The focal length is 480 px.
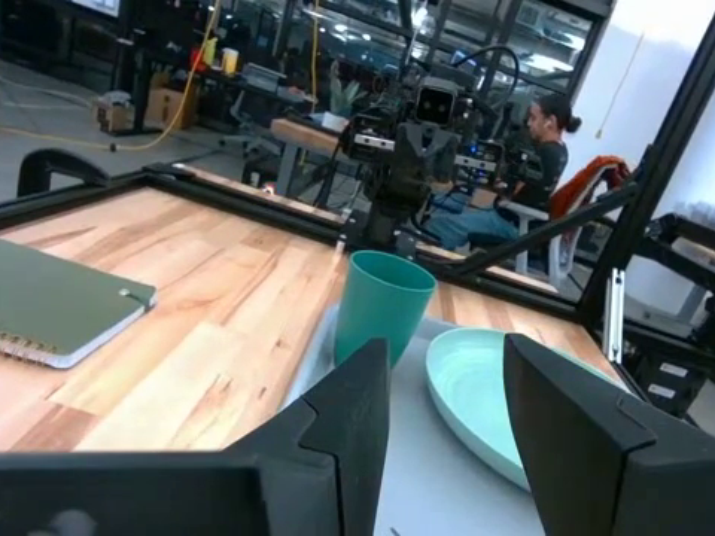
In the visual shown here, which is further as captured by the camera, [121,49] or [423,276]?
[121,49]

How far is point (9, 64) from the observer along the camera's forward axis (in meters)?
4.646

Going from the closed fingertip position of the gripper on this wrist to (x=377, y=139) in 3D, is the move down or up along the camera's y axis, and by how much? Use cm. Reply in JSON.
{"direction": "up", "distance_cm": 17.6}

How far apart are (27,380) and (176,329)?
0.121m

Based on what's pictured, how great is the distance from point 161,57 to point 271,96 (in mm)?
893

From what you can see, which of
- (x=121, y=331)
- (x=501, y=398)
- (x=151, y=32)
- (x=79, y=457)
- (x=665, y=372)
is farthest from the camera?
(x=151, y=32)

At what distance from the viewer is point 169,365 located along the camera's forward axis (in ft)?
1.279

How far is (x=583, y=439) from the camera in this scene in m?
0.066

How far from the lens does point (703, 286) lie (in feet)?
2.515

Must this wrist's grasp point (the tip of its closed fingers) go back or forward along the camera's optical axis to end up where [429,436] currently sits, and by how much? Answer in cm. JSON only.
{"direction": "forward", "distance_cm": 28.1}

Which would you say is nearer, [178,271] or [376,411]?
[376,411]

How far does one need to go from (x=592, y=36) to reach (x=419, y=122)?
4376 mm

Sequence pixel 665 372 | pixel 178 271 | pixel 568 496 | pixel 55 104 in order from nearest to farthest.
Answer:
1. pixel 568 496
2. pixel 178 271
3. pixel 665 372
4. pixel 55 104

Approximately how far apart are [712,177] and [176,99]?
13.873ft

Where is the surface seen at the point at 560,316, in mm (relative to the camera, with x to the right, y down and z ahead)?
(335, 80, 767)

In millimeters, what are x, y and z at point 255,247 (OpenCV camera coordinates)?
(-137, -27, 673)

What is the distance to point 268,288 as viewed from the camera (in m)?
0.569

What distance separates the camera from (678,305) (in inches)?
151.68

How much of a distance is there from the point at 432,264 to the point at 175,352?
17.99 inches

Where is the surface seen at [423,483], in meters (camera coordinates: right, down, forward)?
(0.048, 0.153, 0.338)

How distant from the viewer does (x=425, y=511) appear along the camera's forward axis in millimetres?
313

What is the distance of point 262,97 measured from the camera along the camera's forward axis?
3673 mm

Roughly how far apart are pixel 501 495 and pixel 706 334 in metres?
0.646

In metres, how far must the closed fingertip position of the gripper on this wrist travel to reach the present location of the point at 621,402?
0.044

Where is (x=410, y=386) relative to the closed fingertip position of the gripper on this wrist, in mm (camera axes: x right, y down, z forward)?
(31, 92, 344)

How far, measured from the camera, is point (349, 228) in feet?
2.589

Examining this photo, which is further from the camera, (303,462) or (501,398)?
(501,398)
